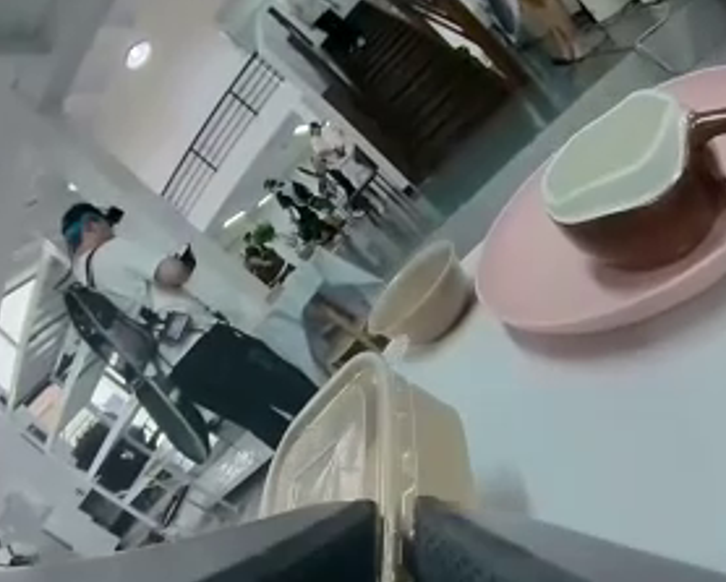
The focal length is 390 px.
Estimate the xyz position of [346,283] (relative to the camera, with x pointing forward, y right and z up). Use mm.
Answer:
(2251, -97, 45)

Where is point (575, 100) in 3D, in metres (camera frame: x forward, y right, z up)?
(1.843, 1.130, 1.043)

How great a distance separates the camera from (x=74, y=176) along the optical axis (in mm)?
2277

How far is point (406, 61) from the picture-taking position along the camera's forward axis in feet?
16.498

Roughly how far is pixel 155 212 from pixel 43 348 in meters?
1.528

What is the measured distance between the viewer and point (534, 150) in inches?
77.93

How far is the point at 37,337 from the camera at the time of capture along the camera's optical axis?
8.102 ft

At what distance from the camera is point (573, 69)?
2.351 meters

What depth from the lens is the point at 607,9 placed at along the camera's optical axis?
255.7cm

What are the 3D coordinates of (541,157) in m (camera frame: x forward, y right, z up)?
(1.990, 0.975, 0.743)

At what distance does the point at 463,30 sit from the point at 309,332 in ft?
10.735

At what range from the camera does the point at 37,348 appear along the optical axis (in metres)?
2.572

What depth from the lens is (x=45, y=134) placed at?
7.115 ft

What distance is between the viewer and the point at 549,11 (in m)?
2.262
